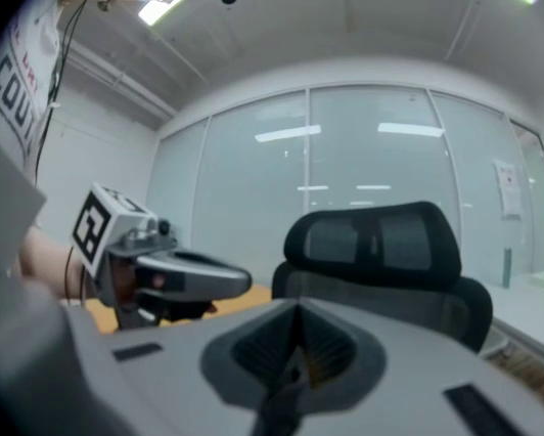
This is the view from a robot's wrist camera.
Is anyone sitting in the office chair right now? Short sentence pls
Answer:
No, the chair is empty.
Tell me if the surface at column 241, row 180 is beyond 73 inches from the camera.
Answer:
no
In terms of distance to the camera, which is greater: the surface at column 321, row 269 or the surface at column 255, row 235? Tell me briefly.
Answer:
The surface at column 255, row 235 lies farther out.
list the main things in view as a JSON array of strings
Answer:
["mesh-back chair", "glass partition", "handheld device with a black-and-white marker", "person's arm", "gripper fingers", "paper sheet on the glass", "ceiling light"]
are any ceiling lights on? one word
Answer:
Yes
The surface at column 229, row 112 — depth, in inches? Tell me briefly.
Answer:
57.9 inches from the camera.
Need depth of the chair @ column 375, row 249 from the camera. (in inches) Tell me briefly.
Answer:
Its depth is about 10.4 inches.
